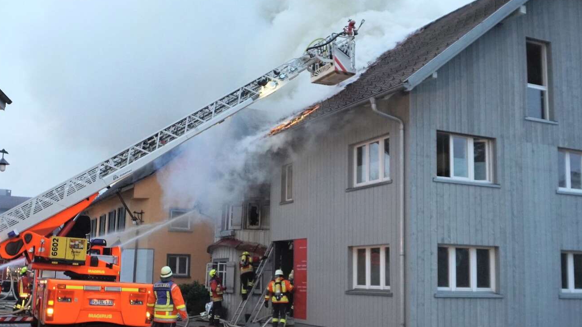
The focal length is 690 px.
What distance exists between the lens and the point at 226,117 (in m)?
15.4

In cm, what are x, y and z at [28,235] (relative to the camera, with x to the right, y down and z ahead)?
(-503, 138, 1338)

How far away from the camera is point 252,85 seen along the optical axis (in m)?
15.8

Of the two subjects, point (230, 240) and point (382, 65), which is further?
point (230, 240)

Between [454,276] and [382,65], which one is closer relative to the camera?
[454,276]

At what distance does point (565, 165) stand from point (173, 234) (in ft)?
53.5

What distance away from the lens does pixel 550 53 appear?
606 inches

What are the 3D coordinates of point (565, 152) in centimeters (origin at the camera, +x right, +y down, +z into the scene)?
(624, -26, 1535)

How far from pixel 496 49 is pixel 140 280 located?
1691cm

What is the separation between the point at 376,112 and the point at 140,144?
495 centimetres

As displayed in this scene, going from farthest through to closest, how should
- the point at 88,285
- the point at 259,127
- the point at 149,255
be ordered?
the point at 149,255 → the point at 259,127 → the point at 88,285

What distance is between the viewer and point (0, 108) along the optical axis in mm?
16985

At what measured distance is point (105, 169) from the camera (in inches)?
558

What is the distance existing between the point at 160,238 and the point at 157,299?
16.4m

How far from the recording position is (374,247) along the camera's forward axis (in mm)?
14324

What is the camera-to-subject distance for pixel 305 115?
16.5 meters

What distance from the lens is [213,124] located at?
15258 millimetres

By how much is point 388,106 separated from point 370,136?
92 cm

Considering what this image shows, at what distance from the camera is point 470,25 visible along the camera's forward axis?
47.7ft

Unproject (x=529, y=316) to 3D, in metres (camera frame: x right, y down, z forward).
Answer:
(4.93, 3.17, 13.87)

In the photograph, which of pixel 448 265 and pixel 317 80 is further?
pixel 317 80

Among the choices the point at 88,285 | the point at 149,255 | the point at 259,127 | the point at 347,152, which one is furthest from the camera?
the point at 149,255

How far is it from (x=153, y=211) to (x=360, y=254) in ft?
44.5
